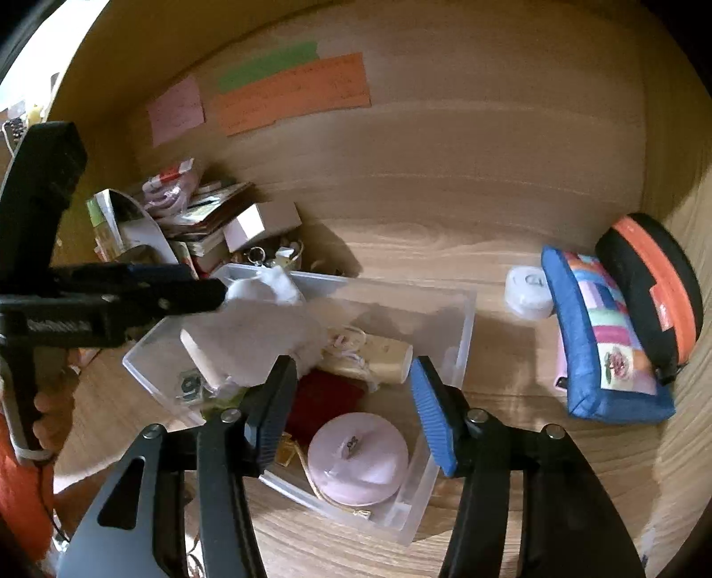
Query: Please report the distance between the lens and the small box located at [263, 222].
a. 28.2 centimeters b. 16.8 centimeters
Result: a. 28.2 centimeters
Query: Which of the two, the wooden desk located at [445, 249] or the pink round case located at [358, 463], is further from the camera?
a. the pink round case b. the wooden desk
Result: b. the wooden desk
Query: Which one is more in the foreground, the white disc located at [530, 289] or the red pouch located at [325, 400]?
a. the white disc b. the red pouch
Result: b. the red pouch
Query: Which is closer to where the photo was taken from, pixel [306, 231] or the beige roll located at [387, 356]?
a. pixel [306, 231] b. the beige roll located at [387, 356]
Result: b. the beige roll located at [387, 356]
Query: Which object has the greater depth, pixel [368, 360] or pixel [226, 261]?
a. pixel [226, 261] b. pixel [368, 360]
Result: a. pixel [226, 261]
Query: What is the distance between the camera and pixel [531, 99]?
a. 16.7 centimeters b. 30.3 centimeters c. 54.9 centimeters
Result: a. 16.7 centimeters
